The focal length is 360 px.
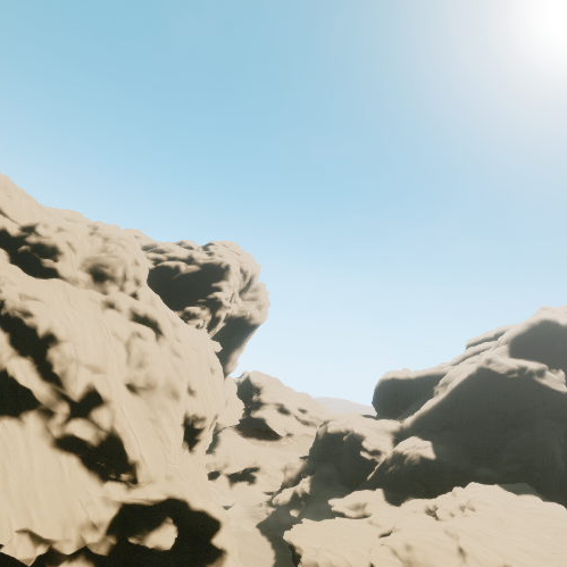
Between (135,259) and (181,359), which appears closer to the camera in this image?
(181,359)

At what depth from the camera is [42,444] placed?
25.2 m

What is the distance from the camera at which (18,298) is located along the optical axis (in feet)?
104

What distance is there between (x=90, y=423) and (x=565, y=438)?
212ft

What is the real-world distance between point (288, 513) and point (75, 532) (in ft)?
156

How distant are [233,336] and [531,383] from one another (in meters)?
51.5

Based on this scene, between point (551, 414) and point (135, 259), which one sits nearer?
point (135, 259)

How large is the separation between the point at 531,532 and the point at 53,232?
57.6 meters

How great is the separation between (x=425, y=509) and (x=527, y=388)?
27657mm

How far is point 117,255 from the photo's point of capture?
1689 inches

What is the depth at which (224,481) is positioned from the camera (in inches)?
2787

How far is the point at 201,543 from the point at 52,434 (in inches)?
507

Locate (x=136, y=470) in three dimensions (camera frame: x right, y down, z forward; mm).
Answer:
(-10316, 13434, 25941)

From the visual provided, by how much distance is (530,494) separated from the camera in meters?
40.5

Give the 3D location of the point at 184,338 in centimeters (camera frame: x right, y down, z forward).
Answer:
(-995, 578, 3794)

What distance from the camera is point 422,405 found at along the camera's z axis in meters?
72.8

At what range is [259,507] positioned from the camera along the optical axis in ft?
216

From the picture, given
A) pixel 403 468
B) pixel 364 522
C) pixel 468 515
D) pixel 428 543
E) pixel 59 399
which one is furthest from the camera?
pixel 403 468

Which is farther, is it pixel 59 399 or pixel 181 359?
pixel 181 359

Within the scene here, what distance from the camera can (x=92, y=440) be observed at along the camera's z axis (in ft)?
87.4

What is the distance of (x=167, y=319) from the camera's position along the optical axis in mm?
38624

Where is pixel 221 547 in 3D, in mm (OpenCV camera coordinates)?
(-4436, 18996, 25245)

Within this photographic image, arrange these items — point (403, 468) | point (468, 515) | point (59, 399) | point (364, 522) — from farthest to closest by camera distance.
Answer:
point (403, 468) → point (364, 522) → point (468, 515) → point (59, 399)
